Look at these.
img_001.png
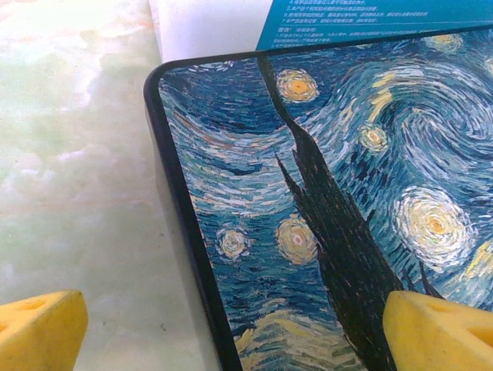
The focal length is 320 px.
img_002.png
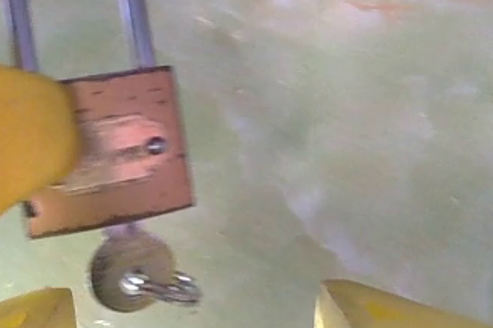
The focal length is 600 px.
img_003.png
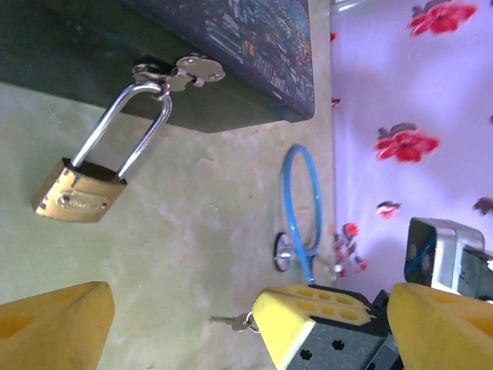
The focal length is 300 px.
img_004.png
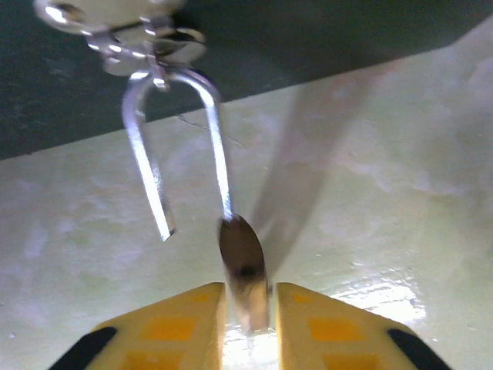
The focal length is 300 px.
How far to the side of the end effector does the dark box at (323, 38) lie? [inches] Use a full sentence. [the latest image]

The left-right offset of the dark box at (323, 38) with respect to the end effector is 0.9 inches right.

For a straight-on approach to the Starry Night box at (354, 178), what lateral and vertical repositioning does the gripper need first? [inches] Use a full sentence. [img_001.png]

The alignment correction needed for the Starry Night box at (354, 178) in the gripper's own frame is 1.7 inches right and 0.7 inches up.

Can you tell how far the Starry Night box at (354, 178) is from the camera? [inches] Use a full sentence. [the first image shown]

The Starry Night box at (354, 178) lies at roughly 4.6 inches from the camera.

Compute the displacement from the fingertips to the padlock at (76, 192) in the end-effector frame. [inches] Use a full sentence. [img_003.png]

In the tool frame, the padlock at (76, 192) is offset from the fingertips by 2.9 inches left, 0.3 inches up and 1.5 inches forward.

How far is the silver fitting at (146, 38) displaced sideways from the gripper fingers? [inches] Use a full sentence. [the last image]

Measured left/right from the fingertips, the silver fitting at (146, 38) sits 0.8 inches left.

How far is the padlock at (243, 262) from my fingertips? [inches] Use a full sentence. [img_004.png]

From the fingertips, the distance to the padlock at (243, 262) comes to 0.3 inches.

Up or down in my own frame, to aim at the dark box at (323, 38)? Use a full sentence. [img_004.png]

To line up on the dark box at (323, 38), the camera view shows the gripper should go up.

